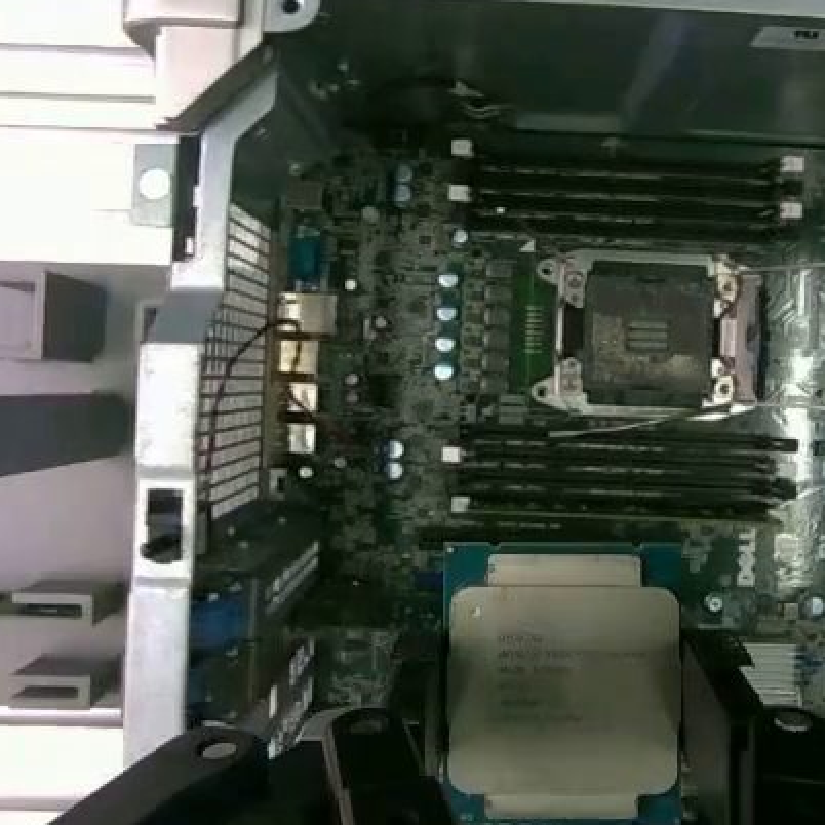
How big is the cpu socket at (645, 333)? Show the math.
True size ≈ 9.1 cm
Edge pixels: (555, 333), (756, 333)
Size in pixels = 756 - 555 = 201 px
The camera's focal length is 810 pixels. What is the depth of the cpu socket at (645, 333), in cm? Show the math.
Distance = focal length * true size / size in pixels = 810 * 9.1 / 201 = 36.7 cm
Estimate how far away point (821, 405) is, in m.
0.369
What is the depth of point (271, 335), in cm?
33.7
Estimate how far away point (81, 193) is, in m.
0.389
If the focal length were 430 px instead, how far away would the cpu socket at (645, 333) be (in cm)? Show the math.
Distance = focal length * true size / size in pixels = 430 * 9.1 / 201 = 19.5 cm
